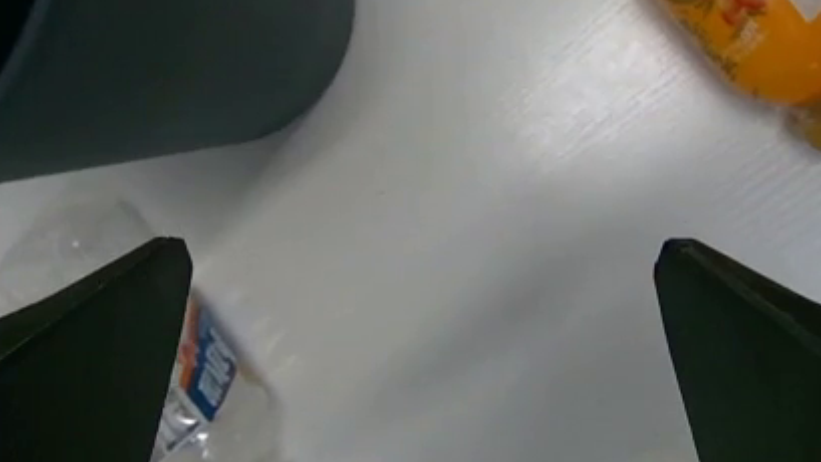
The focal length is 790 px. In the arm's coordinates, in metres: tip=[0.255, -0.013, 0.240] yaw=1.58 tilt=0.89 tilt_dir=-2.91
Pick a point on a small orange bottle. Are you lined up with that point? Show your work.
Small orange bottle: at (761, 17)
Where the gripper would land if lowered straight down: (557, 178)
Gap right in the picture ≈ 0.089 m
Gap up in the picture ≈ 0.068 m
Picture right, in the arm's axes = (cos(yaw), sin(yaw)) = (cos(1.58), sin(1.58)) = (-0.009, 1.000)
Picture up, in the arm's axes = (-sin(yaw), cos(yaw)) = (-1.000, -0.009)
Move = gap right * picture right + gap up * picture up = 0.089 * (-0.009, 1.000) + 0.068 * (-1.000, -0.009) = (-0.069, 0.088) m
New position = tip + move = (0.255, -0.013) + (-0.069, 0.088) = (0.186, 0.075) m
Distance to move = sqrt((-0.069)^2 + 0.088^2) = 0.112 m
Lined up (within 0.02 m)? 0.112 >= 0.02, so no
